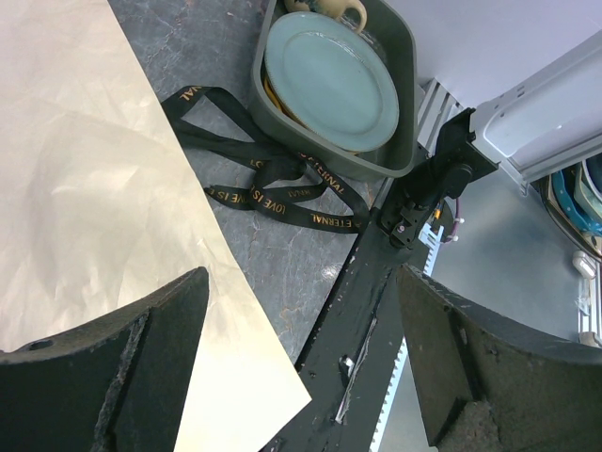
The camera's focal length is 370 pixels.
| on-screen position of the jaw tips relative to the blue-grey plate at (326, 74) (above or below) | below |
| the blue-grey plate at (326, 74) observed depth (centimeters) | 52.2 |
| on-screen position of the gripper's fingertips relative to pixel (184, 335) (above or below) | above |
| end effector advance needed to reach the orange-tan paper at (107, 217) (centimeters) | 14.5 |
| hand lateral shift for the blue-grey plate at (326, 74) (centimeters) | right 3.2 |
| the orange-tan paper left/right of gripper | left |
